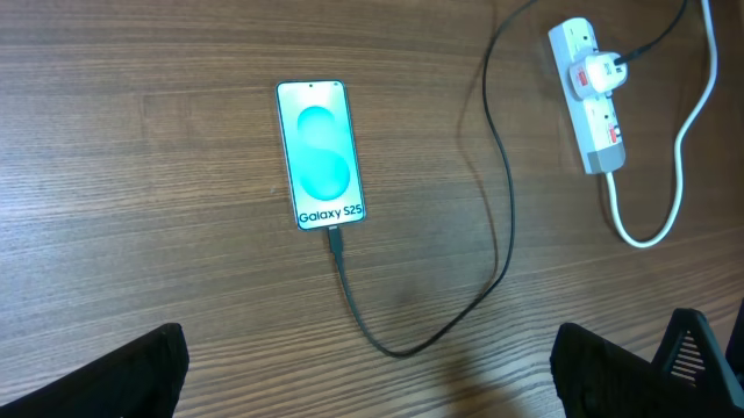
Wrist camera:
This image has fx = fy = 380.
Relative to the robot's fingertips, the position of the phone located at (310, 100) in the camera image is higher.
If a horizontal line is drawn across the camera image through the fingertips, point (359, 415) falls below it.
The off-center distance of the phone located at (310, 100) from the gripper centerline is 6 cm left.
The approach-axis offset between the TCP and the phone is 31 cm.
